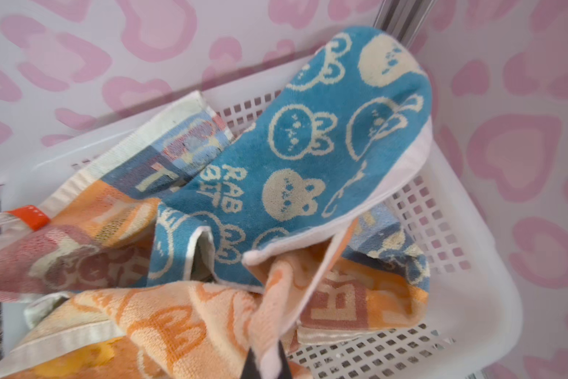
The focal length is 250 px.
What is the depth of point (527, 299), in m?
0.230
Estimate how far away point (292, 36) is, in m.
0.266
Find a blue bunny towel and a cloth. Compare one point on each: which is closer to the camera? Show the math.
Blue bunny towel: pixel (337, 143), depth ≈ 23.5 cm
Cloth: pixel (89, 250), depth ≈ 20.8 cm
Comparison: 20.8 < 23.5
Closer: cloth
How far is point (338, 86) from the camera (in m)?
0.219
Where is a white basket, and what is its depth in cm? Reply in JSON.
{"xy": [376, 373], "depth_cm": 17.7}
